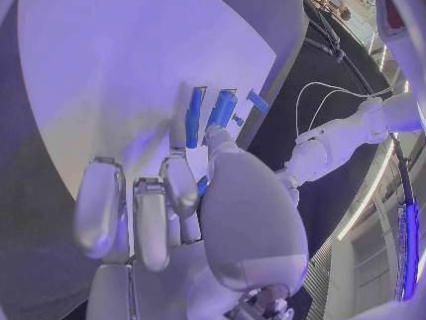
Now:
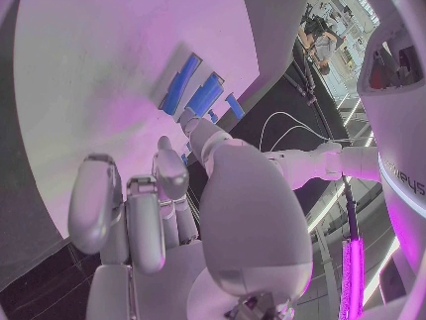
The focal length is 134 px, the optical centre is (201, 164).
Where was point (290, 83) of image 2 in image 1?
[314, 46]
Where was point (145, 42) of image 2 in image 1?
[149, 103]
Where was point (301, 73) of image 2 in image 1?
[322, 31]
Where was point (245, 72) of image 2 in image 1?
[259, 65]
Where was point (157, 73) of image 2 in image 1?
[170, 118]
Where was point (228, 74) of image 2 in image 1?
[239, 80]
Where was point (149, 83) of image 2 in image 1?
[166, 128]
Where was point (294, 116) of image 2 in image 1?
[326, 82]
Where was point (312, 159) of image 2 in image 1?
[355, 124]
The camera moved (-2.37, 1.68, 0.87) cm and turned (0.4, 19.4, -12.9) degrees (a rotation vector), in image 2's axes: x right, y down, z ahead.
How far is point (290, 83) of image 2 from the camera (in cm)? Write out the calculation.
Match in image 1: (314, 46)
Lens distortion: too large to triangulate
Estimated depth ~ 59.9 cm
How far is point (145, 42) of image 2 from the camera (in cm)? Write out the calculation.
Match in image 1: (149, 103)
Lens distortion: too large to triangulate
Estimated depth ~ 7.2 cm
